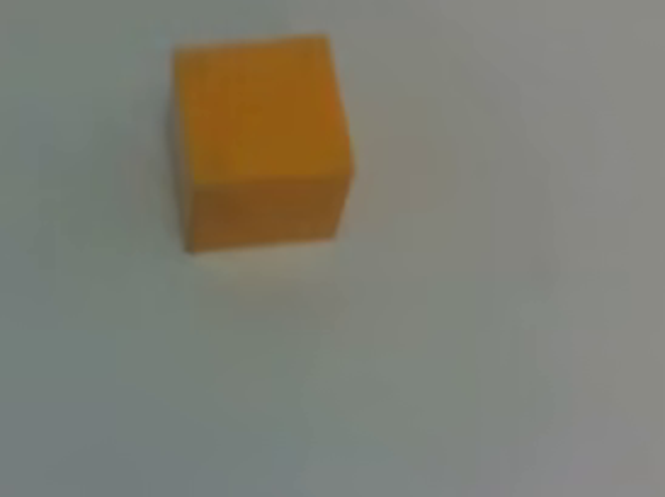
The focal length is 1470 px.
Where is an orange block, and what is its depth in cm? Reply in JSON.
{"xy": [265, 156], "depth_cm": 36.5}
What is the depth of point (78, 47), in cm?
43.2
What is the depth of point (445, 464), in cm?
37.0
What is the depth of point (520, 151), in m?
0.414
